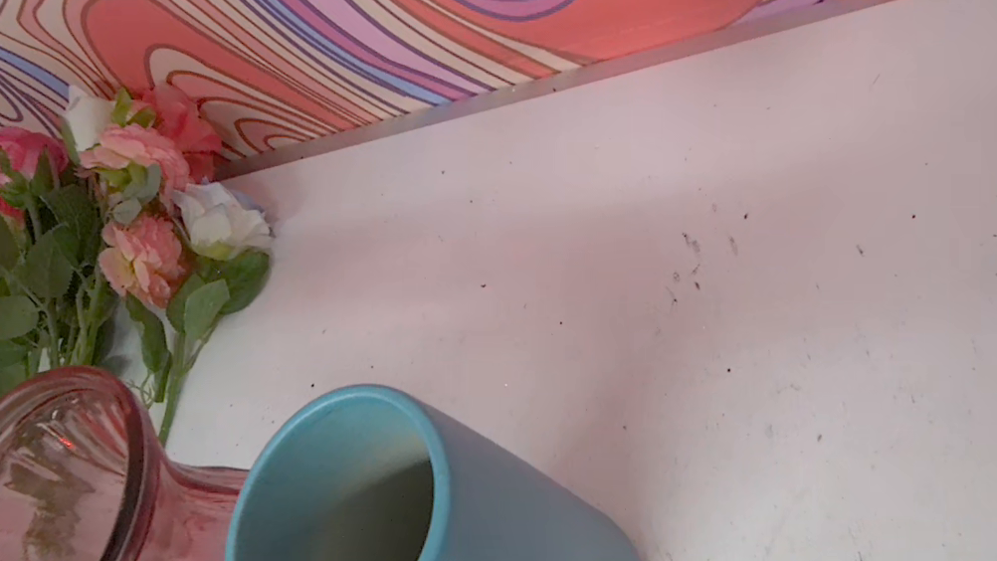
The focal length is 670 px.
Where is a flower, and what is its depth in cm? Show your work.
Pixel: (144, 265)
Edges: (126, 294), (159, 217)
Span in pixels = sqrt((159 - 126)^2 + (294 - 217)^2) = 84 px
Real span: about 6.1 cm
Depth = focal length * real span / span in pixels = 670 * 6.1 / 84 = 48.7 cm
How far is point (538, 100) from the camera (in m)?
0.542
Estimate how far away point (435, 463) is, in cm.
18.0
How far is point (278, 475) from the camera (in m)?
0.201
